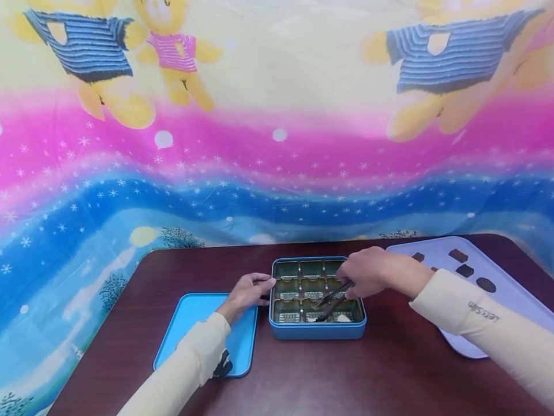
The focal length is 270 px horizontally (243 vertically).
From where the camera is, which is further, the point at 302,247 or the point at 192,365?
the point at 302,247

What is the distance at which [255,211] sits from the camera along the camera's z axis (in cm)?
69.0

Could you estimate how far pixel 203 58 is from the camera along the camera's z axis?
433mm

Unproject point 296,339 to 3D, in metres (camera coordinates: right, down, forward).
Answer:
(0.039, 0.291, 0.539)

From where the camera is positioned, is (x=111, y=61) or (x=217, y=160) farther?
(x=217, y=160)

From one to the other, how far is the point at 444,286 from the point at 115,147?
0.664 meters

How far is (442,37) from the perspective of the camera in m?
0.408

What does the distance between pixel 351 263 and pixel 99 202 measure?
1.913 feet

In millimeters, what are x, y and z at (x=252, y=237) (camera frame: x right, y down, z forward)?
(-68, 94, 764)

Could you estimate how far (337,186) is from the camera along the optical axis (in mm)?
584

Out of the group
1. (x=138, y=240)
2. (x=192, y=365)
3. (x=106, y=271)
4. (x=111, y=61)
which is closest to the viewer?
(x=192, y=365)

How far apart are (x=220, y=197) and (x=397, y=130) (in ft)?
1.387

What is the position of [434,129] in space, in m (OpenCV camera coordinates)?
(0.277, -0.153, 0.482)

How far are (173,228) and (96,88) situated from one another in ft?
1.377

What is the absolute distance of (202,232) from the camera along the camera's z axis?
73.5cm

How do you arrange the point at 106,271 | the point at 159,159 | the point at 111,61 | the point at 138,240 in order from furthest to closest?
the point at 138,240
the point at 106,271
the point at 159,159
the point at 111,61

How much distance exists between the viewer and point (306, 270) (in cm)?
64.7

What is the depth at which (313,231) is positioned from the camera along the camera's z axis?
0.722 m

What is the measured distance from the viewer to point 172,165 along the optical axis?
0.590 meters

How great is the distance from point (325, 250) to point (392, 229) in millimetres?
197

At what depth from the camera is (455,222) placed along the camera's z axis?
2.391 ft

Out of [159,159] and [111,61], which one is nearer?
[111,61]

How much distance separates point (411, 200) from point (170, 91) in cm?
60.5
